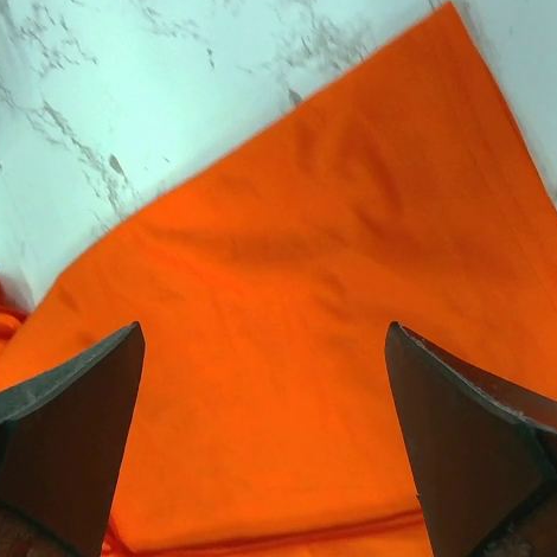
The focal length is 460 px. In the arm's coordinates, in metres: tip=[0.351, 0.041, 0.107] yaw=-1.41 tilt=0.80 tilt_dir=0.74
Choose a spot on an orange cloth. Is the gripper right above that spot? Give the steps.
Orange cloth: at (391, 202)
Where the gripper would land: (356, 280)
Gap right in the picture ≈ 0.015 m
Gap up in the picture ≈ 0.038 m
Picture right, in the arm's axes = (cos(yaw), sin(yaw)) = (cos(-1.41), sin(-1.41)) = (0.160, -0.987)
Picture up, in the arm's axes = (-sin(yaw), cos(yaw)) = (0.987, 0.160)
Move = gap right · picture right + gap up · picture up = 0.015 · (0.160, -0.987) + 0.038 · (0.987, 0.160) = (0.040, -0.009) m
Goal = tip + move = (0.351, 0.041) + (0.040, -0.009) = (0.391, 0.032) m
Distance to move = √(0.040² + (-0.009)²) = 0.041 m
Lined up (within 0.02 m)? 0.041 ≥ 0.02, so no
